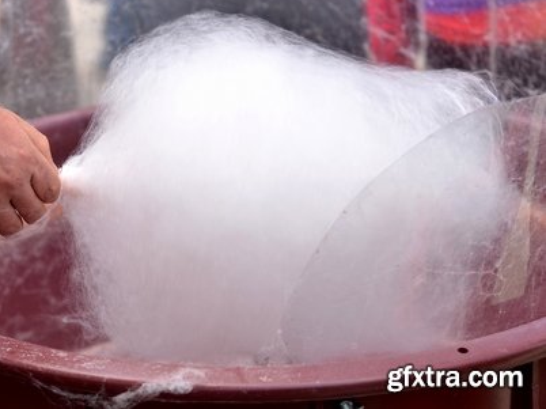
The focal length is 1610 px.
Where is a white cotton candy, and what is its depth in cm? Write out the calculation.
Location: (230, 180)
Endpoints: (91, 306), (360, 61)
Apparent size = √((360 - 91)² + (306 - 61)²) = 364 px
True size ≈ 29.0 cm
Distance = focal length × true size / apparent size = 1610 × 29.0 / 364 = 128.3 cm
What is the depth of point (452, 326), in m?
1.204
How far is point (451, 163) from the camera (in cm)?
116.9
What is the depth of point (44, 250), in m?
1.596
